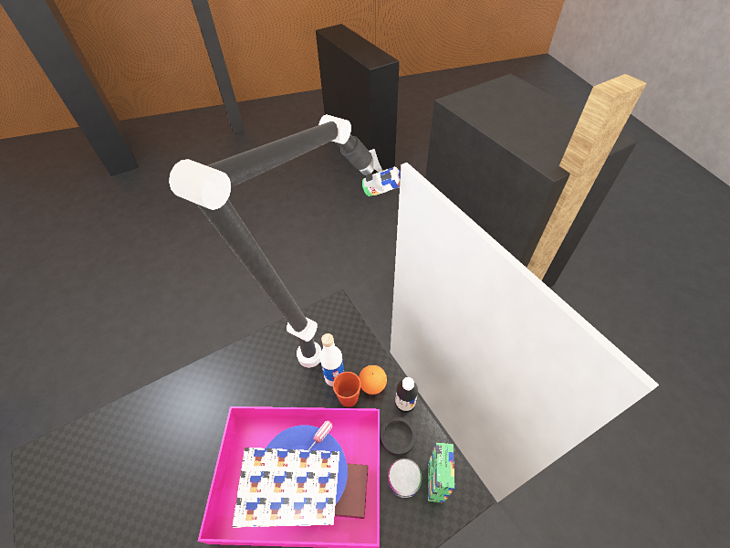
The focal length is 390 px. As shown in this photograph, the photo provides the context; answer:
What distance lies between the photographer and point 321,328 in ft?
4.228

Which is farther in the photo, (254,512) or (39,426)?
(39,426)

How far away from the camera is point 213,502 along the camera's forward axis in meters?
0.943

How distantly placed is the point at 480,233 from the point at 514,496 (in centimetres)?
124.3

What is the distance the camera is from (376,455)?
1038mm

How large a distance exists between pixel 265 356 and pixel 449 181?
1.243 metres

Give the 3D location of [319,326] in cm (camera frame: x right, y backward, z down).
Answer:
(-14.8, -129.3, 17.2)

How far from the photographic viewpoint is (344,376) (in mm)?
1101

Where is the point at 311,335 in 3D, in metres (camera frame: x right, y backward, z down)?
(-0.148, -1.089, 0.170)

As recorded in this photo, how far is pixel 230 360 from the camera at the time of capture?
122.4 centimetres

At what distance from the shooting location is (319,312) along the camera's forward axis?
132.7 centimetres

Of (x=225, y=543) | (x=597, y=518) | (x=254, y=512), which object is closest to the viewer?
(x=254, y=512)

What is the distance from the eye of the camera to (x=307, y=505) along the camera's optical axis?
88.9cm

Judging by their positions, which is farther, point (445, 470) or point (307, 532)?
point (307, 532)

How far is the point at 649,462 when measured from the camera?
1.675 metres

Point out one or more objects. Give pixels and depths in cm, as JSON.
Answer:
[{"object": "bottle", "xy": [406, 395], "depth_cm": 103.0}, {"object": "can", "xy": [404, 478], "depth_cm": 97.4}, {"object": "jar", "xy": [385, 181], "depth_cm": 118.5}, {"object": "box", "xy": [353, 493], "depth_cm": 95.9}]

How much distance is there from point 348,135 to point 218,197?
0.523m

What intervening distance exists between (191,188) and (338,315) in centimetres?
82.3
